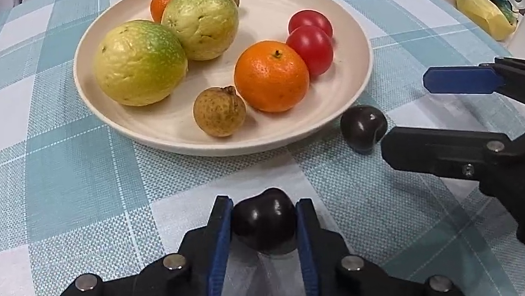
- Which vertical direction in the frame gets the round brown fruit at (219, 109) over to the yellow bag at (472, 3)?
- up
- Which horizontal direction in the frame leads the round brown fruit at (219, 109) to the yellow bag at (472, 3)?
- right
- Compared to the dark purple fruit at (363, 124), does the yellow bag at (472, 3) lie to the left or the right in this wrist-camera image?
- right
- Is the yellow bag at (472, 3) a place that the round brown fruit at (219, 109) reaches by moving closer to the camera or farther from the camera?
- farther
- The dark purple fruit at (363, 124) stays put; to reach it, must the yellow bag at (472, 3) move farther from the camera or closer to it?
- closer
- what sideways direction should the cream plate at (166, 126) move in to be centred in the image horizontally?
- right
